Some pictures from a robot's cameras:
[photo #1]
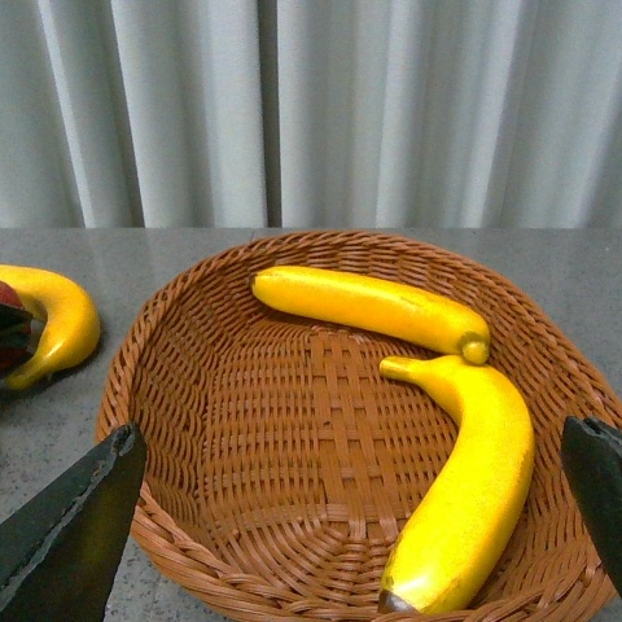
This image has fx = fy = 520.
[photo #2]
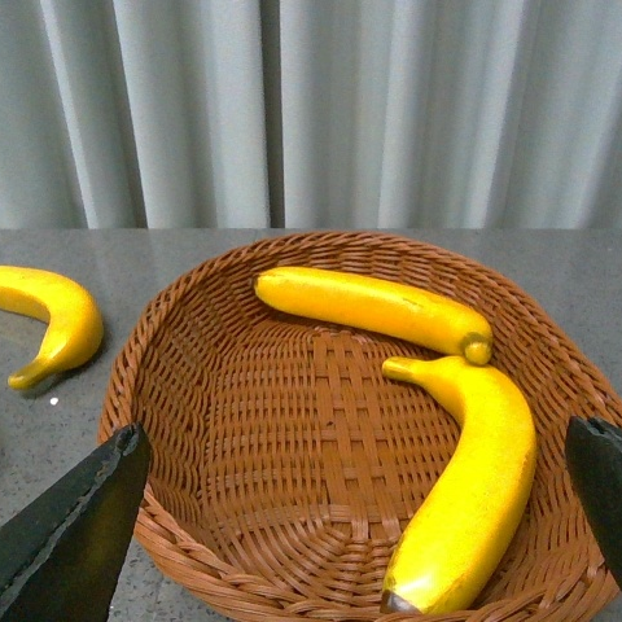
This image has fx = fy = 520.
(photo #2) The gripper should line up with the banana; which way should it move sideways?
Left
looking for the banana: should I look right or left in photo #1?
Right
